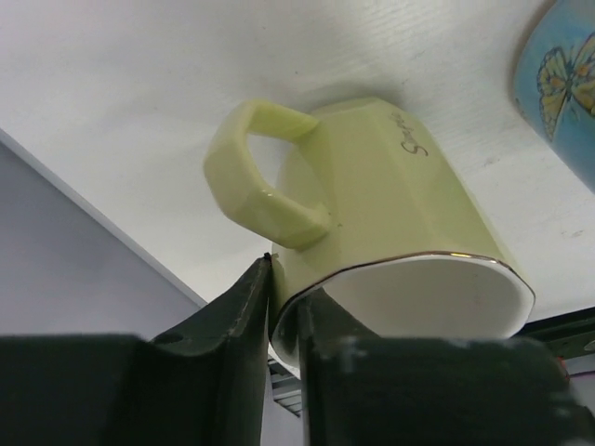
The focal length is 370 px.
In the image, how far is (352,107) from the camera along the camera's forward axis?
16.6 centimetres

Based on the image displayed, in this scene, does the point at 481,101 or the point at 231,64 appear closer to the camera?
the point at 231,64

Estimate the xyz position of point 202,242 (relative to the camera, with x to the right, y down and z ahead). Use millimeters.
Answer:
(-64, 10, 250)

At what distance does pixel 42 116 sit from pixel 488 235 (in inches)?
7.95

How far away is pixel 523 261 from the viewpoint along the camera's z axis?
0.29m

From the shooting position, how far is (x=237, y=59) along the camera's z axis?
164 millimetres

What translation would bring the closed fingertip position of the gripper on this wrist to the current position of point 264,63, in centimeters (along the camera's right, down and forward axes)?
(-0.9, -9.2, 1.7)

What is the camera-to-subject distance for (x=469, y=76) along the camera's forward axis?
0.18m

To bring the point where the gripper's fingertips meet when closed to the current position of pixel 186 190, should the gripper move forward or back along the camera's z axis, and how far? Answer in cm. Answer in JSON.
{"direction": "forward", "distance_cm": 6.7}

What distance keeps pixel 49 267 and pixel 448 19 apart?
0.854 ft

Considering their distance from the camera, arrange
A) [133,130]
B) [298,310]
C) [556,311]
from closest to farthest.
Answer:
1. [298,310]
2. [133,130]
3. [556,311]

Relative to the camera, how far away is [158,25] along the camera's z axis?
151 millimetres

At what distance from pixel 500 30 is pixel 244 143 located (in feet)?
0.45

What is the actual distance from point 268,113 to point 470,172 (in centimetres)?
14.7

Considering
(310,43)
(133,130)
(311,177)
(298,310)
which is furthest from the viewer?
(133,130)

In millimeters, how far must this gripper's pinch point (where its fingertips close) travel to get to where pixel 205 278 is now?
148

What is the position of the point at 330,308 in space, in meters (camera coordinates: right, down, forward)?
(0.009, 0.021, 0.094)

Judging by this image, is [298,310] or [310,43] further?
[310,43]

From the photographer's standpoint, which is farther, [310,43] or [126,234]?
[126,234]

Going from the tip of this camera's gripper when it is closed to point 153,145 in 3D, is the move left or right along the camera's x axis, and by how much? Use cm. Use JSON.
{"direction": "left", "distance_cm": 7.0}

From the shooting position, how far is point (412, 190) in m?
0.12

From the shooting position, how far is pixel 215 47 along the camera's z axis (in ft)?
0.52

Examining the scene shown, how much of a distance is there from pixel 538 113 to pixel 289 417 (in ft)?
1.54

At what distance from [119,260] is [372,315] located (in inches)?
8.10

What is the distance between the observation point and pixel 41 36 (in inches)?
5.93

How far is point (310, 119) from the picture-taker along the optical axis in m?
0.15

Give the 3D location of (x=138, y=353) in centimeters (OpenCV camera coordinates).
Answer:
(-1.5, 1.2, 3.5)
